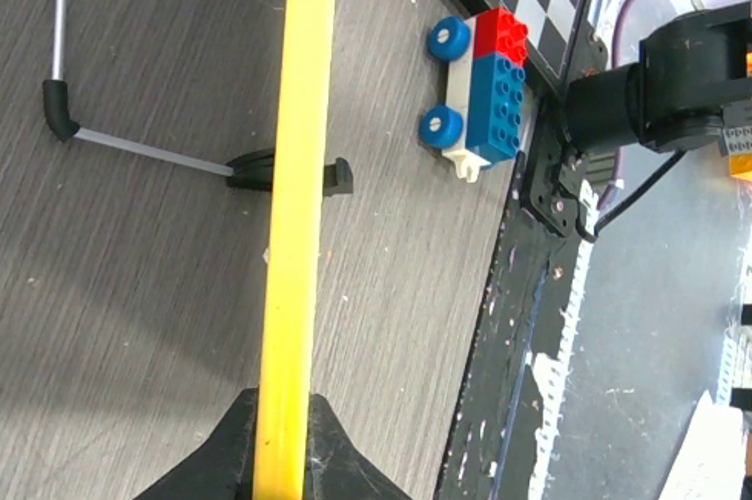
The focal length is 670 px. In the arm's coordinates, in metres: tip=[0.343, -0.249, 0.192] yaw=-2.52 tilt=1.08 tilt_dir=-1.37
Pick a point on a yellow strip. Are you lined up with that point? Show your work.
Yellow strip: at (293, 246)
Spot straight below the gripper: (38, 388)
Offset right in the picture ≈ -0.034 m (measured parallel to the ground, though from here the point appears right of the landing spot)
Offset up in the picture ≈ 0.025 m
Picture right, in the arm's axes = (cos(yaw), sin(yaw)) = (cos(-2.52), sin(-2.52)) = (-0.813, -0.582)
Picture up, in the arm's axes = (-sin(yaw), cos(yaw)) = (0.582, -0.813)
Move = offset right × picture right + offset up × picture up = -0.034 × (-0.813, -0.582) + 0.025 × (0.582, -0.813) = (0.042, -0.001) m
New position = tip + move = (0.343, -0.249) + (0.042, -0.001) = (0.385, -0.250) m
Distance to move = √(0.042² + (-0.001)²) = 0.042 m
Lined up (within 0.02 m)? 0.042 ≥ 0.02, so no
